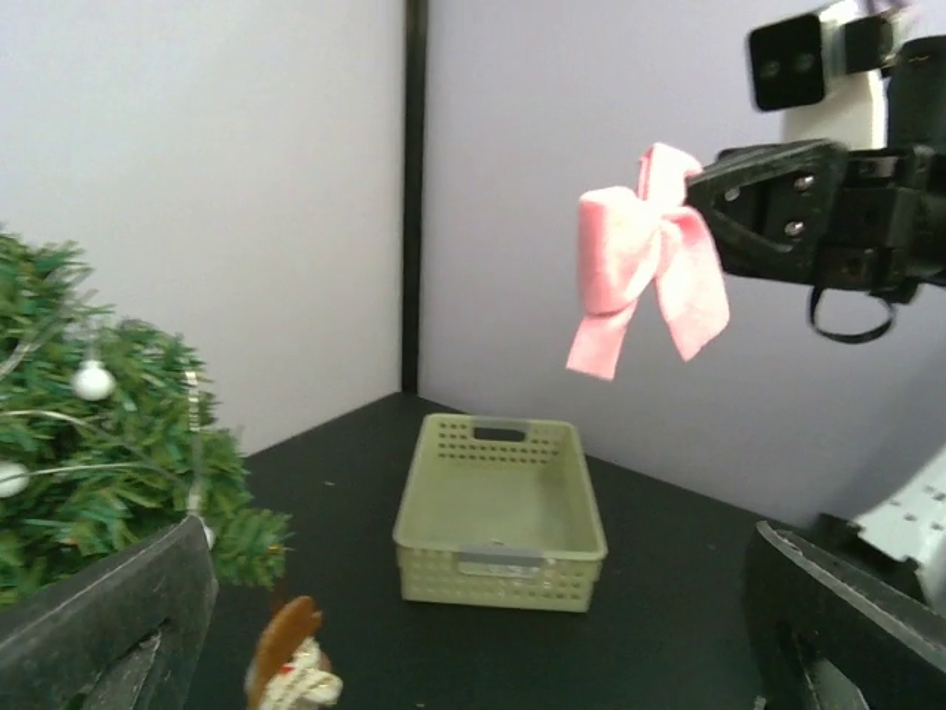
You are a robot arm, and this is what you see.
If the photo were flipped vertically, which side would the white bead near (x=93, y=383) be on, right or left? left
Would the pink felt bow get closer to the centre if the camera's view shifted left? no
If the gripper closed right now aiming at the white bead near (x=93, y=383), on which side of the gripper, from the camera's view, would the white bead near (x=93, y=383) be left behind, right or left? left
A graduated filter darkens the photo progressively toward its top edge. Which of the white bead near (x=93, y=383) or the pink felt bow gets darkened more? the pink felt bow
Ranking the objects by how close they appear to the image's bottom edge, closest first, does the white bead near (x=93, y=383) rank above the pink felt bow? yes
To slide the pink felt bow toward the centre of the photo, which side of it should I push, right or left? right
